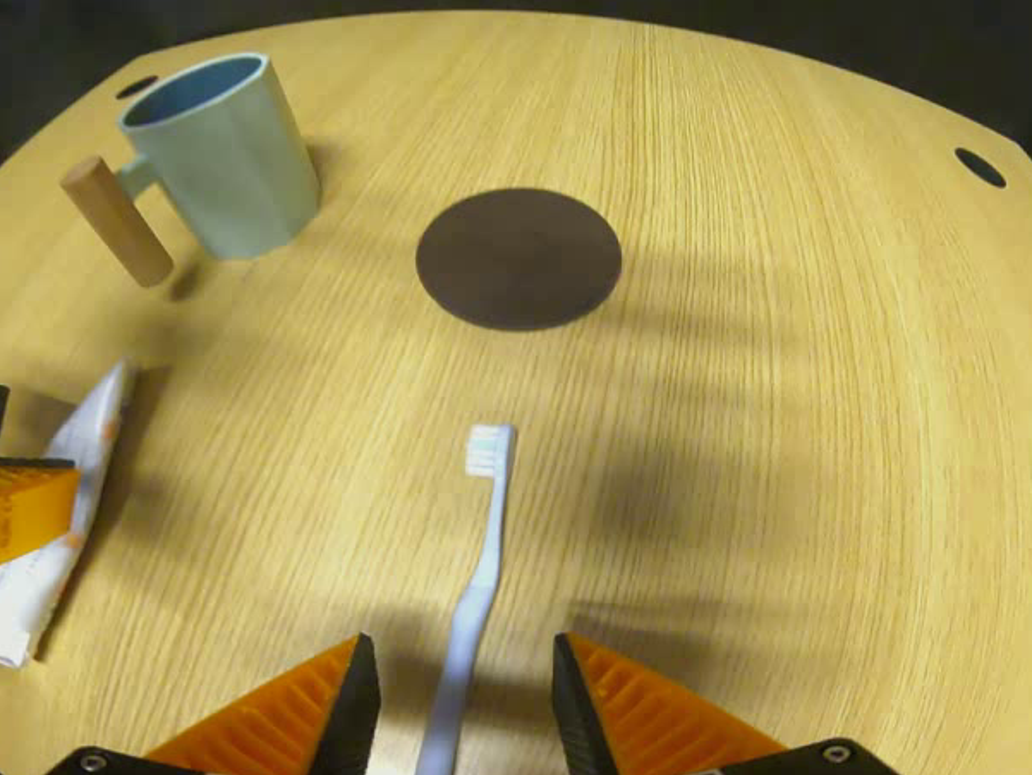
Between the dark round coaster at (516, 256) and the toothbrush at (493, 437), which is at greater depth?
The dark round coaster.
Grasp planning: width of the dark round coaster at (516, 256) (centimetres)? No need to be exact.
9 cm.
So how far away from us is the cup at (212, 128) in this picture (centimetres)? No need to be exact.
18 cm.
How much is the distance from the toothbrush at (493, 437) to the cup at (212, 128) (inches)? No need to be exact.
7 in.
